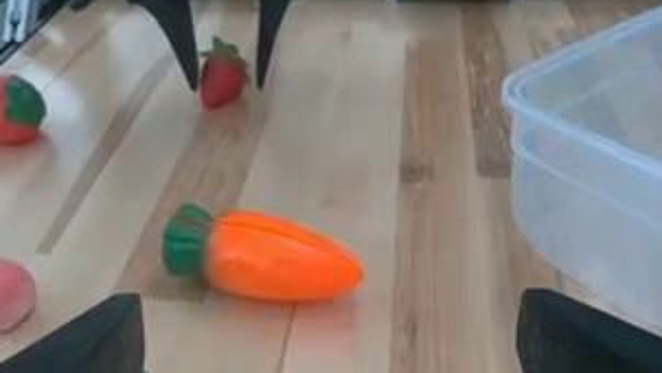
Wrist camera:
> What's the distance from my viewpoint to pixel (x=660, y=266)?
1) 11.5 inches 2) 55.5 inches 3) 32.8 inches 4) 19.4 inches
1
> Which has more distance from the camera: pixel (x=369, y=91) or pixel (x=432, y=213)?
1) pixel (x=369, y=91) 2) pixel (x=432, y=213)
1
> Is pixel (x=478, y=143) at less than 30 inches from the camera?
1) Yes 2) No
1
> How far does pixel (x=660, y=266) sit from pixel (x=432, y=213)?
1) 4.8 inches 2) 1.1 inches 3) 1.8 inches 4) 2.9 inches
1
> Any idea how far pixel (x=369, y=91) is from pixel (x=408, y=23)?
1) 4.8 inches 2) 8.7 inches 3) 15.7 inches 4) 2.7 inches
1
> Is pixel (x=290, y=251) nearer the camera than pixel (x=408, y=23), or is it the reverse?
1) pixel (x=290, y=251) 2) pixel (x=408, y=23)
1
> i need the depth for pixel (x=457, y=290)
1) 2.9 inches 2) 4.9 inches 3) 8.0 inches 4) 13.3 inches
4
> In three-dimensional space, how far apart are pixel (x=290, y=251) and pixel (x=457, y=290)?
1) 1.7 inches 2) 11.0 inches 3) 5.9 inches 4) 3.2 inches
4
